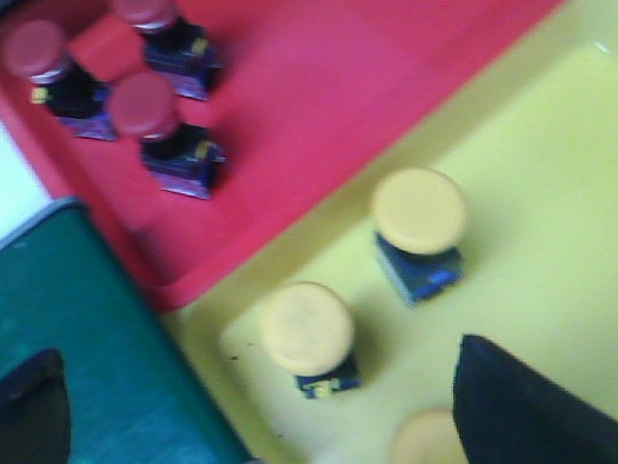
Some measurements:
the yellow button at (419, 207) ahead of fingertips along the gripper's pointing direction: 13 centimetres
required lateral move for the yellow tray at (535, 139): Right
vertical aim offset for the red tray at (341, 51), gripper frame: Up: 5 centimetres
